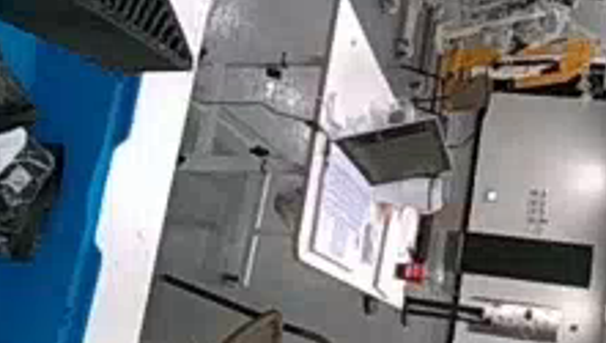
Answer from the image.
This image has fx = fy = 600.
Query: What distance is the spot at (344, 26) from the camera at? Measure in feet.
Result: 4.5
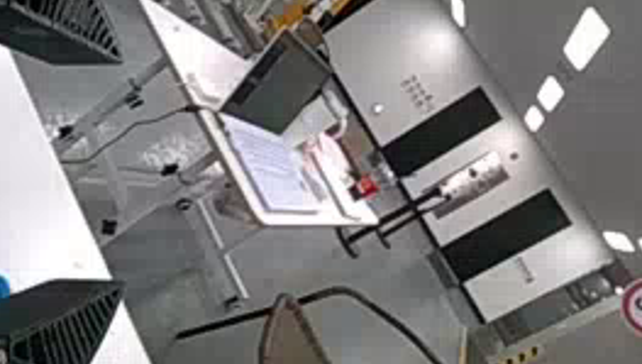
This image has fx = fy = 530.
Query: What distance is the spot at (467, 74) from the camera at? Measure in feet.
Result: 28.0
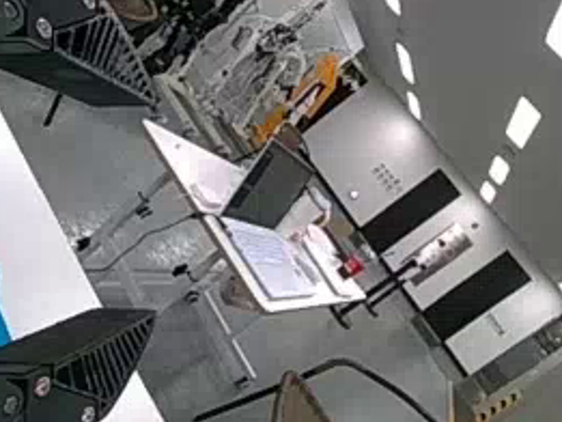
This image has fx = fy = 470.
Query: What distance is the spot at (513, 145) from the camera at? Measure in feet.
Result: 18.0
